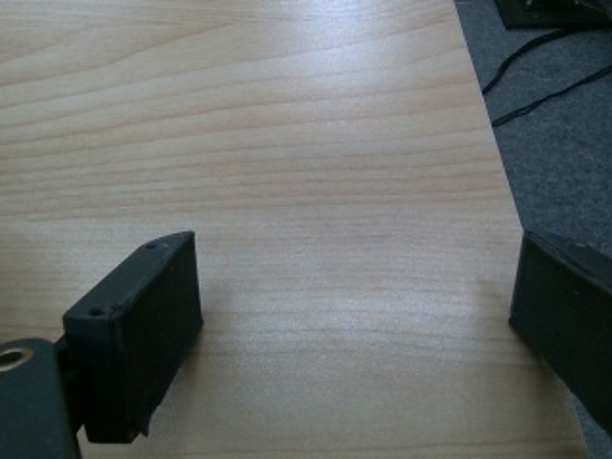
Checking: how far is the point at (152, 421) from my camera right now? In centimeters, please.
9.3 cm
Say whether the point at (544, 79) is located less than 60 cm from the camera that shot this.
No
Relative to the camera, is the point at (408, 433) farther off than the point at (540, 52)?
No
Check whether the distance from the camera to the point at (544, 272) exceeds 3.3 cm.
Yes
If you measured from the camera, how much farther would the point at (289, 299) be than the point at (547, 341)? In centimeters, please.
2.9 cm
